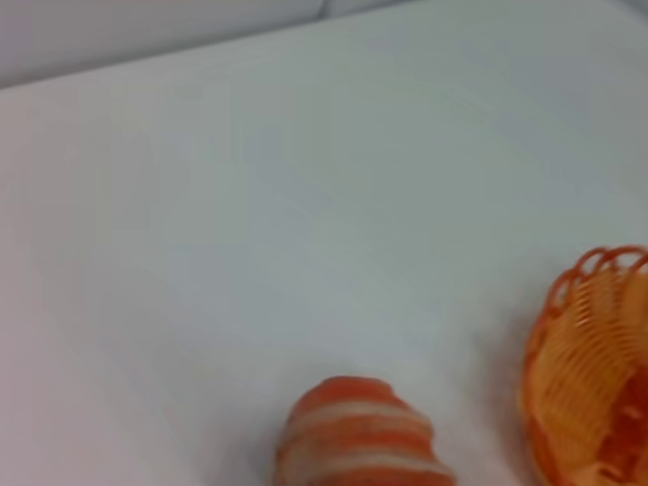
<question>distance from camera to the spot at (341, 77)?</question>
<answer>48.7 cm.</answer>
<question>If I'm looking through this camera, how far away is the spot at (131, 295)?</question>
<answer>31.7 cm.</answer>
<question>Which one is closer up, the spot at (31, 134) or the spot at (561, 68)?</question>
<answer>The spot at (31, 134).</answer>
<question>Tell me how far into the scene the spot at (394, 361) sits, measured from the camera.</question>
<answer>33.7 cm.</answer>
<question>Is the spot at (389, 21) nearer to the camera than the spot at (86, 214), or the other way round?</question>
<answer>The spot at (86, 214).</answer>
